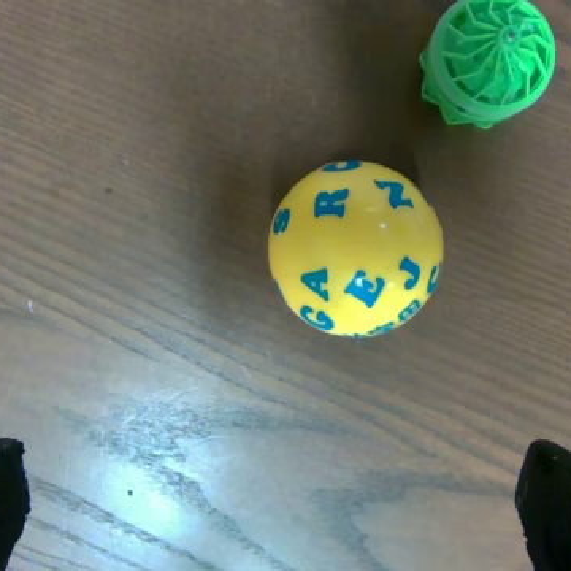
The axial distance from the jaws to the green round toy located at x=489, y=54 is 153 millimeters.
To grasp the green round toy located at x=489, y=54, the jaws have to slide right.
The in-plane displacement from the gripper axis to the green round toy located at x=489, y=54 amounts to 89 millimeters right and 65 millimeters up.
